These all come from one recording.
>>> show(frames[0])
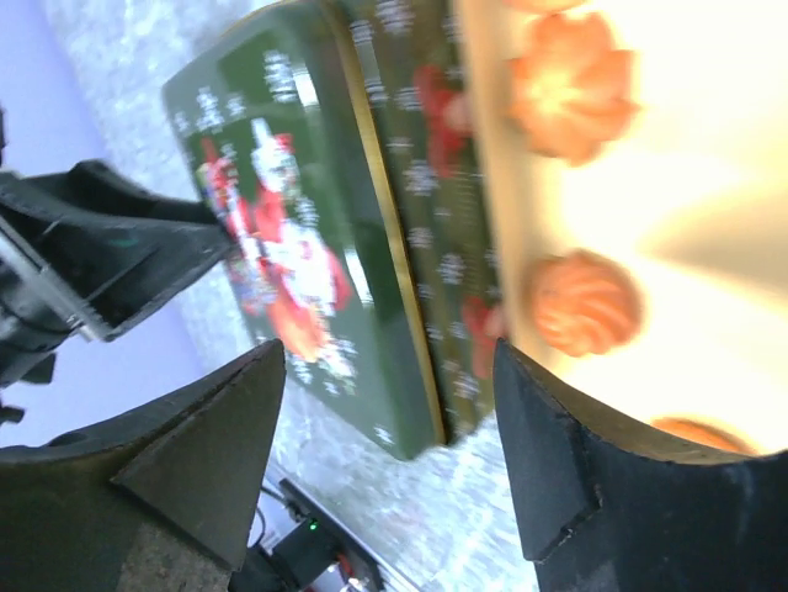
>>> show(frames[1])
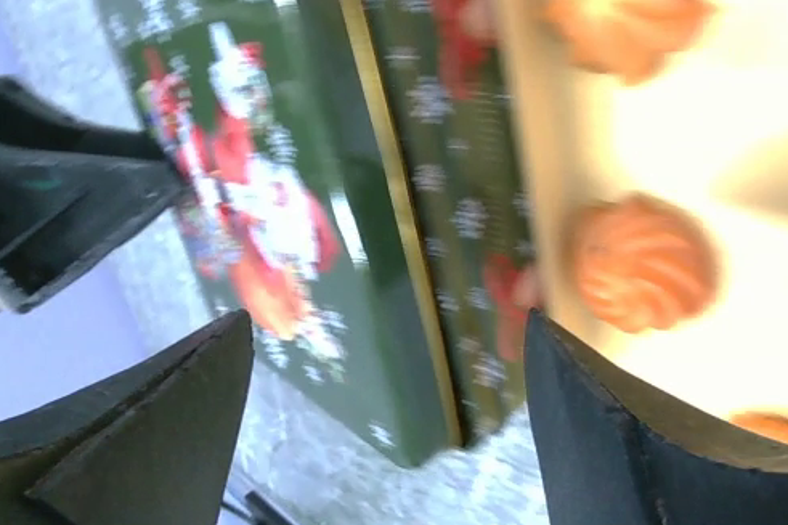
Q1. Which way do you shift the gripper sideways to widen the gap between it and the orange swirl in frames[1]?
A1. left

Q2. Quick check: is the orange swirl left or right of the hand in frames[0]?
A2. right

